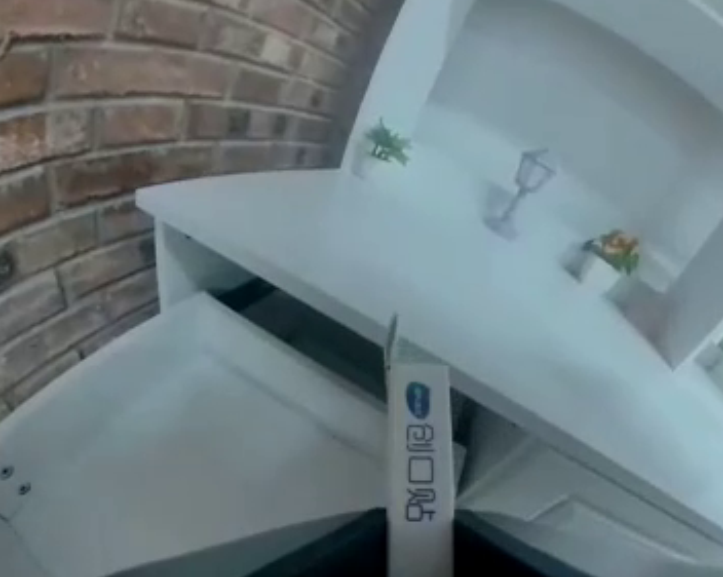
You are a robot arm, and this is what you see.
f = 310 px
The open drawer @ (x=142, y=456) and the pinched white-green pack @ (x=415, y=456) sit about 29.9 cm from each other.
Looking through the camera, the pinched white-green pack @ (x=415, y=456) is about 8.9 cm away.
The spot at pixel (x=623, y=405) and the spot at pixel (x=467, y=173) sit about 59.5 cm from each other.
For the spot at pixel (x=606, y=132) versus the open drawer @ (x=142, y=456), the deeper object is the spot at pixel (x=606, y=132).
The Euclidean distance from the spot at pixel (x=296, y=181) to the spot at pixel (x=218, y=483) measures 35.8 cm.
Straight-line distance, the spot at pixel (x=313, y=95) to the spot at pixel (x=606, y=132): 60.2 cm.
